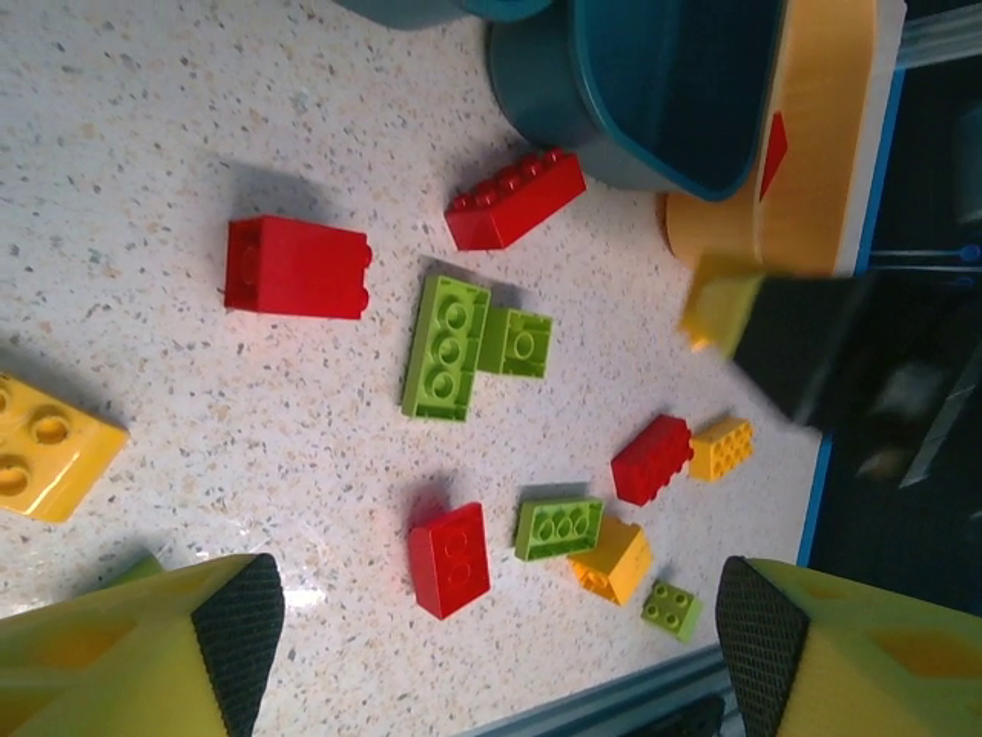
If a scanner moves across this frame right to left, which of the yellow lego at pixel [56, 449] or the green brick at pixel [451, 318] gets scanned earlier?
The green brick.
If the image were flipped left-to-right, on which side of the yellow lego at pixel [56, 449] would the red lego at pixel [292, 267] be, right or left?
Left.
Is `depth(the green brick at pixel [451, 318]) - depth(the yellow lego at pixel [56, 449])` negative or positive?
Positive.
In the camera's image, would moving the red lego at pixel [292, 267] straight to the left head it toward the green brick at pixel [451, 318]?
No.
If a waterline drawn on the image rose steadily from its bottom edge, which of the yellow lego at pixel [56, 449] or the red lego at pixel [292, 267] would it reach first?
The yellow lego.
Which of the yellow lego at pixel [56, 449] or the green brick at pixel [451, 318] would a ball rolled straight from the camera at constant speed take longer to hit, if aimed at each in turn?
The green brick.
